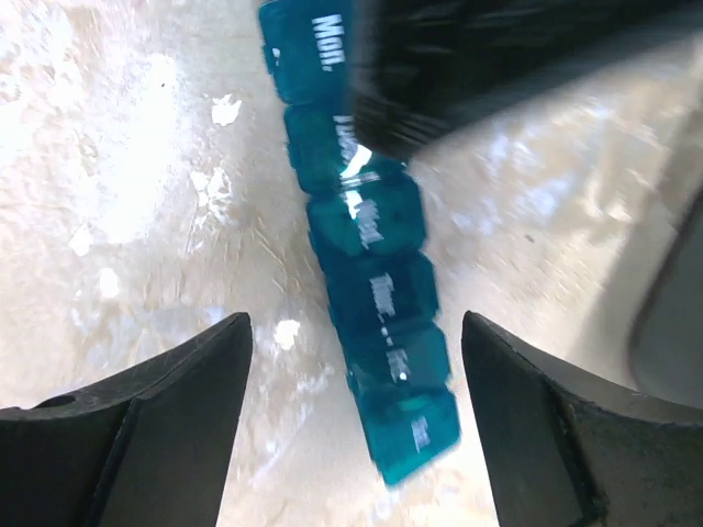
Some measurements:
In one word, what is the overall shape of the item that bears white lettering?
Rectangular
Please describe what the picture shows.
The picture shows a teal, segmented item resting on a glossy, mottled surface, with dark gripper fingers on either side and a blurred dark object partly covering it from above.
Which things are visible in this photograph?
A teal segmented object with white lettering, dark gripper fingers, a blurred black object and a mottled, shiny surface are visible.
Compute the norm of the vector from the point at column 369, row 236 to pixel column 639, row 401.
9.2 cm.
